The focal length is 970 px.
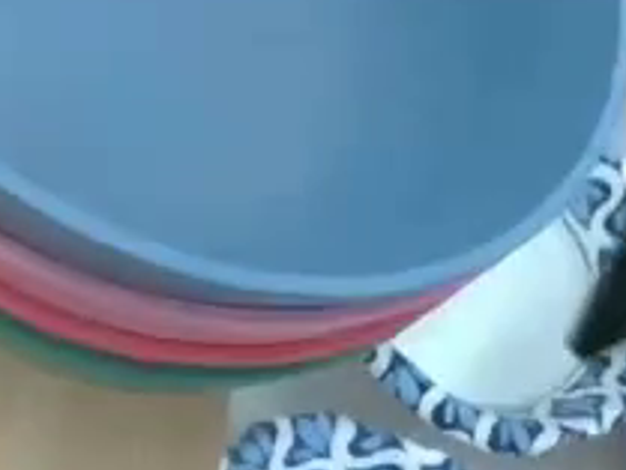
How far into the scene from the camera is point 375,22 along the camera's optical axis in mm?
235

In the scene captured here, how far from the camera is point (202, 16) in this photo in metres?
0.238

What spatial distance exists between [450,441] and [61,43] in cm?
27.0

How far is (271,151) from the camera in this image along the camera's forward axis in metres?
0.226

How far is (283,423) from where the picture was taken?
0.368 m

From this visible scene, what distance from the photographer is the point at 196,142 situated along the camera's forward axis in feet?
0.735

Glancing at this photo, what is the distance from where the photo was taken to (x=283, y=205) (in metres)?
0.215

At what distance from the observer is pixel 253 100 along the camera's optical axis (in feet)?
0.763

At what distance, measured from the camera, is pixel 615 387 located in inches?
17.26

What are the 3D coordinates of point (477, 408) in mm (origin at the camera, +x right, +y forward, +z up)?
(70, 401, -73)

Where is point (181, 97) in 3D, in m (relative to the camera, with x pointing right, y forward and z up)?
(-0.030, 0.229, 0.031)

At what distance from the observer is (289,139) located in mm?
228

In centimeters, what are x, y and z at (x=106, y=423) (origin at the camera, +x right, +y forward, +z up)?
(-5.2, 24.4, -4.8)

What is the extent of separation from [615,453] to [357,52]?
0.313m

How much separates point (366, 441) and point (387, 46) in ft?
0.630
